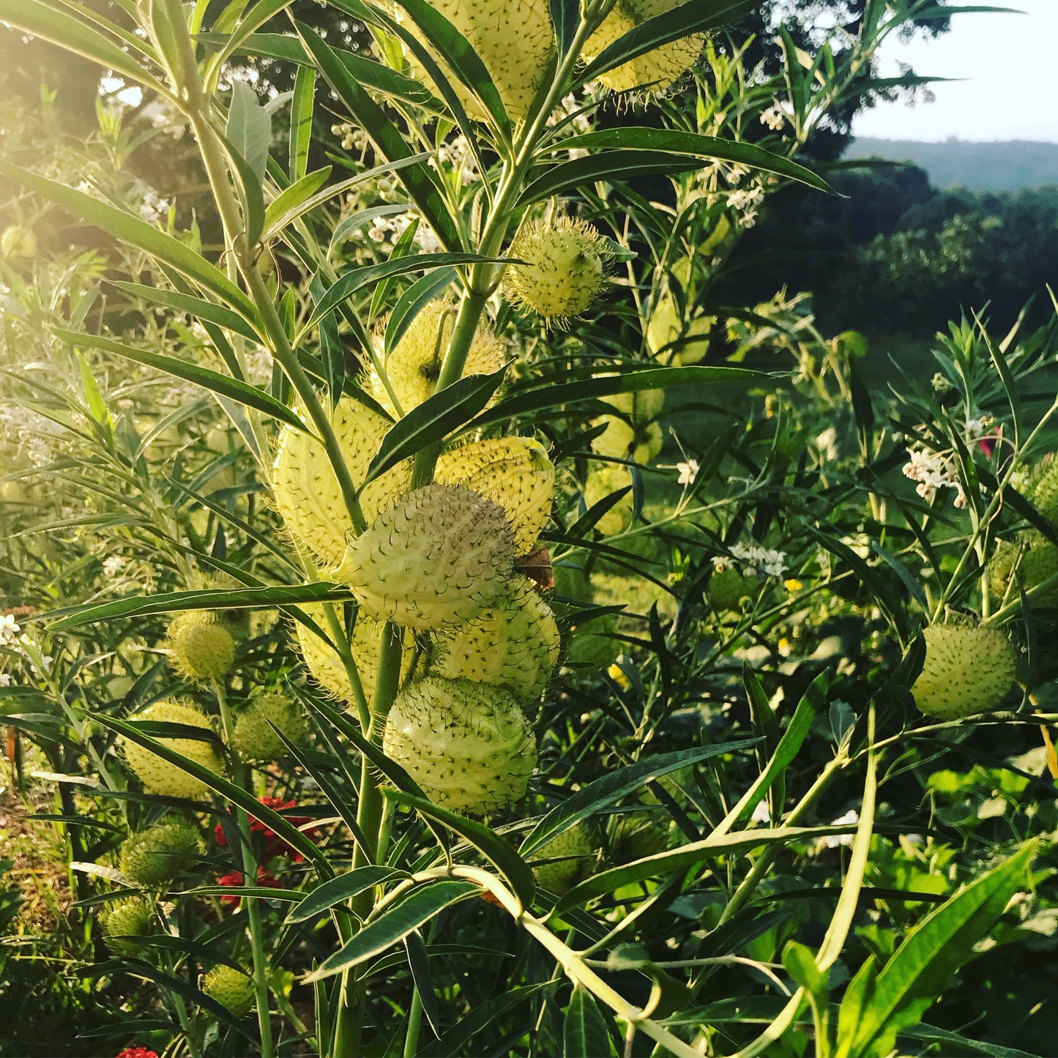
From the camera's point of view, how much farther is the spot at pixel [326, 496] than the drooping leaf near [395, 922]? I'd say 9.4 centimeters.
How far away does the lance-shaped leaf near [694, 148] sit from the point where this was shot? Maybe 51.2 centimeters.
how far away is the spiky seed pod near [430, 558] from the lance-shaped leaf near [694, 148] It comes to 18.3 centimeters.
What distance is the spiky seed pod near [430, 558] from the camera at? It's about 50.5 centimeters away.
